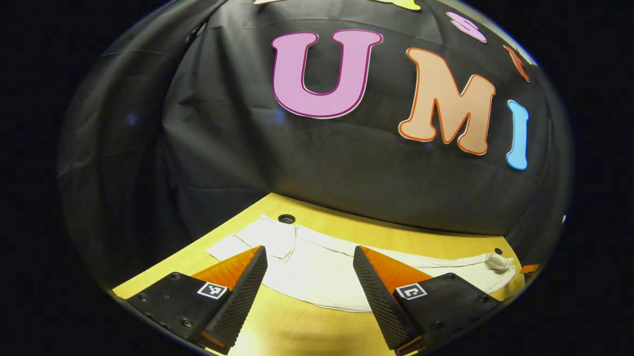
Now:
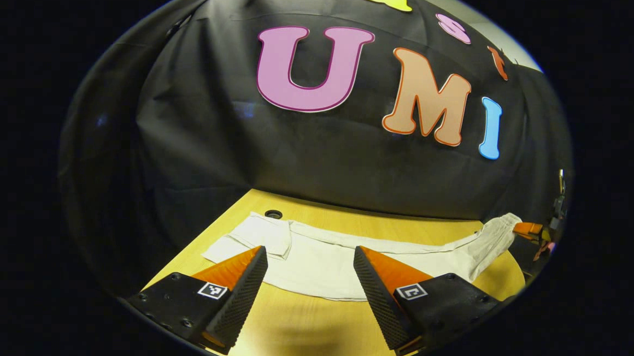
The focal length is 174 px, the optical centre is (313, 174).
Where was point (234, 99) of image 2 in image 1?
[251, 105]
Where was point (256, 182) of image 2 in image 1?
[275, 186]
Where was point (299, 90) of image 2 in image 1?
[312, 96]
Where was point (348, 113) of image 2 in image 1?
[363, 119]
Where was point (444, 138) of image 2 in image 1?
[469, 146]
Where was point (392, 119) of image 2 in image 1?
[409, 125]
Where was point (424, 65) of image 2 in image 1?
[441, 66]
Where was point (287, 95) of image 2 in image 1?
[301, 101]
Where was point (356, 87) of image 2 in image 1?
[369, 91]
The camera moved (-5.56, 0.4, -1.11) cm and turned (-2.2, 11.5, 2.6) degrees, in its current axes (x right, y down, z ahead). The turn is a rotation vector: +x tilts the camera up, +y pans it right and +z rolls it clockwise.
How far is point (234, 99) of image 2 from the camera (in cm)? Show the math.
Match in image 1: (251, 105)
Lens distortion: too large to triangulate
Estimated depth ~ 42.7 cm
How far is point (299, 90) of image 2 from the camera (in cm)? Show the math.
Match in image 1: (312, 96)
Lens distortion: too large to triangulate
Estimated depth ~ 40.0 cm
